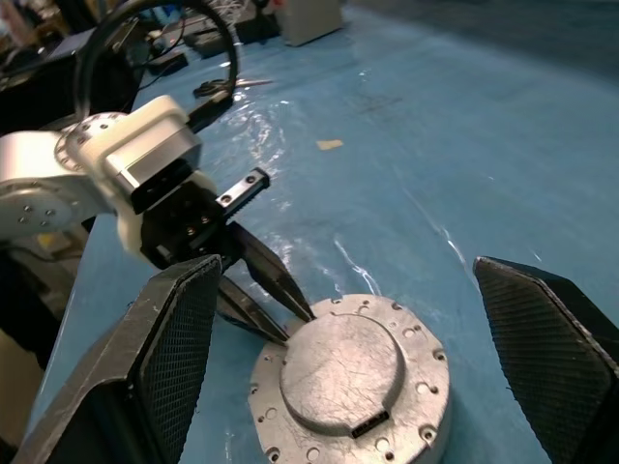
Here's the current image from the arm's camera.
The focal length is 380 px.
Is the point at (255, 19) out past 20 inches from the camera?
1. Yes
2. No
1. Yes

i need the depth for the point at (164, 265)
1. 4.3 inches
2. 8.4 inches
2. 8.4 inches

camera to the point at (266, 214) distance pls
1. 4.2 inches
2. 13.9 inches
3. 2.3 inches
4. 7.7 inches
2. 13.9 inches

Is the point at (258, 396) at a shallower depth than the point at (492, 169)?
1. No
2. Yes
2. Yes

Say the depth of the point at (494, 237).
1. 21.0 inches
2. 43.3 inches
3. 4.9 inches
4. 10.2 inches
4. 10.2 inches

Tell me the distance between the camera and the point at (326, 254).
1. 11.4 inches
2. 2.1 inches
3. 3.7 inches
4. 6.5 inches
1. 11.4 inches

